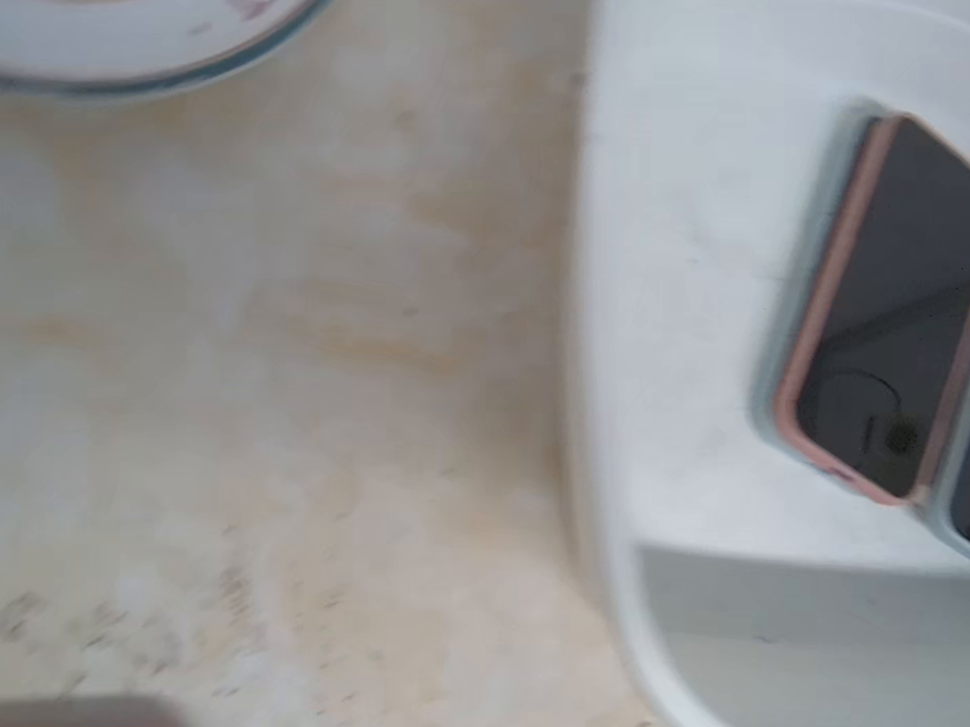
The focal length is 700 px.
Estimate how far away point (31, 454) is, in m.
0.193
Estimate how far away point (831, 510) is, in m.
0.292
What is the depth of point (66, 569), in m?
0.195
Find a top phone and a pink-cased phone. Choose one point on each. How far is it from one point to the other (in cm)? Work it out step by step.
Top phone: pixel (888, 326), depth ≈ 28.0 cm
Pink-cased phone: pixel (875, 148), depth ≈ 29.1 cm
Offset in the image plane ≈ 7.2 cm
Depth offset = 29.1 − 28.0 = 1.1 cm
Straight-line distance = √(offset in the image plane² + depth offset²) = √(7.2² + 1.1²) = 7.3 cm
